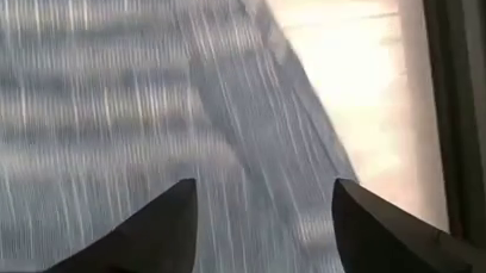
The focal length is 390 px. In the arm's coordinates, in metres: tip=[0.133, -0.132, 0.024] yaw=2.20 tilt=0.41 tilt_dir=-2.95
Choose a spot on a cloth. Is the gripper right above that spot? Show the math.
Cloth: pixel (74, 70)
Where the gripper would land: (239, 182)
Error right in the image ≈ -0.059 m
Error up in the image ≈ 0.039 m
Image right, in the arm's axes = (cos(yaw), sin(yaw)) = (cos(2.20), sin(2.20)) = (-0.589, 0.808)
Image up, in the arm's axes = (-sin(yaw), cos(yaw)) = (-0.808, -0.589)
Move = error right × image right + error up × image up = -0.059 × (-0.589, 0.808) + 0.039 × (-0.808, -0.589) = (0.003, -0.071) m
New position = tip + move = (0.133, -0.132) + (0.003, -0.071) = (0.136, -0.203) m
Distance to move = √(0.003² + (-0.071)²) = 0.071 m
Lined up (within 0.02 m)? 0.071 ≥ 0.02, so no
